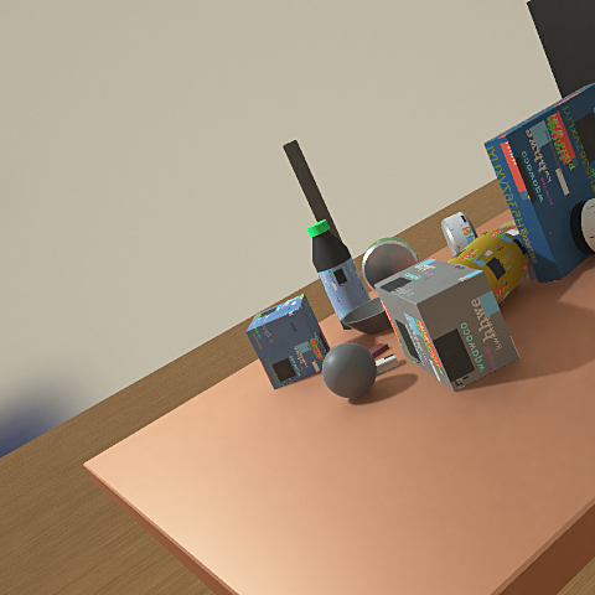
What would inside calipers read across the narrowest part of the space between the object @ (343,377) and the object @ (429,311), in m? 0.039
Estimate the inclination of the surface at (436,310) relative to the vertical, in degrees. 0
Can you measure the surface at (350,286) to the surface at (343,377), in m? 0.299
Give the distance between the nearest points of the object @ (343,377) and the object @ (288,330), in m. 0.117
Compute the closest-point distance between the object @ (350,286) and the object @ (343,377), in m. 0.239
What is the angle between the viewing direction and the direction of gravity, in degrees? 80
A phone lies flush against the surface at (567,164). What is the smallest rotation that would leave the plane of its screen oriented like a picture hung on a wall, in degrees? 0
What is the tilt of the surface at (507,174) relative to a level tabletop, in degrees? 90
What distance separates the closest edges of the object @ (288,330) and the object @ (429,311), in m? 0.127
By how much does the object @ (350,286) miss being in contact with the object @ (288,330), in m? 0.061
